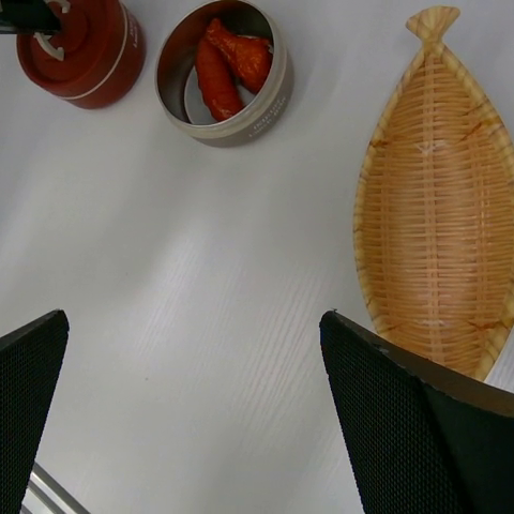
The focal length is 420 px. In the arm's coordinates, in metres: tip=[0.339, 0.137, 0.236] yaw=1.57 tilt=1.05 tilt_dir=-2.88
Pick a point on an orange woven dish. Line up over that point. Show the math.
Orange woven dish: at (442, 213)
Going straight down, the gripper lands at: (302, 314)
Offset right in the picture ≈ 0.106 m
Offset up in the picture ≈ 0.074 m
Picture right, in the arm's axes = (cos(yaw), sin(yaw)) = (cos(1.57), sin(1.57)) = (0.001, 1.000)
Picture up, in the arm's axes = (-sin(yaw), cos(yaw)) = (-1.000, 0.001)
Move = offset right × picture right + offset up × picture up = 0.106 × (0.001, 1.000) + 0.074 × (-1.000, 0.001) = (-0.074, 0.106) m
Target = tip + move = (0.339, 0.137) + (-0.074, 0.106) = (0.265, 0.243) m
Distance to move = √((-0.074)² + 0.106²) = 0.129 m
Already lined up (within 0.02 m)? 0.129 ≥ 0.02, so no
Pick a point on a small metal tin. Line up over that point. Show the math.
Small metal tin: at (178, 91)
Going straight down, the gripper lands at: (302, 314)
Offset right in the picture ≈ -0.106 m
Offset up in the picture ≈ 0.205 m
Picture right, in the arm's axes = (cos(yaw), sin(yaw)) = (cos(1.57), sin(1.57)) = (0.001, 1.000)
Picture up, in the arm's axes = (-sin(yaw), cos(yaw)) = (-1.000, 0.001)
Move = offset right × picture right + offset up × picture up = -0.106 × (0.001, 1.000) + 0.205 × (-1.000, 0.001) = (-0.205, -0.106) m
Target = tip + move = (0.339, 0.137) + (-0.205, -0.106) = (0.134, 0.031) m
Distance to move = √((-0.205)² + (-0.106)²) = 0.231 m
Already lined up (within 0.02 m)? 0.231 ≥ 0.02, so no
